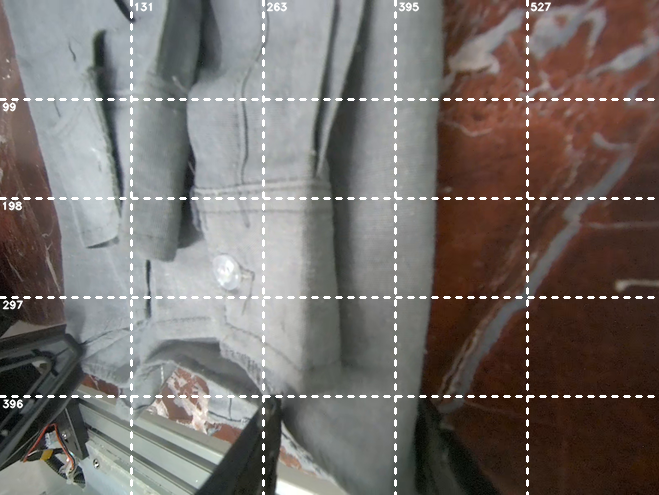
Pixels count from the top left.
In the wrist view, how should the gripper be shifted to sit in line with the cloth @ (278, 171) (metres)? Left: 0.017 m and up: 0.070 m
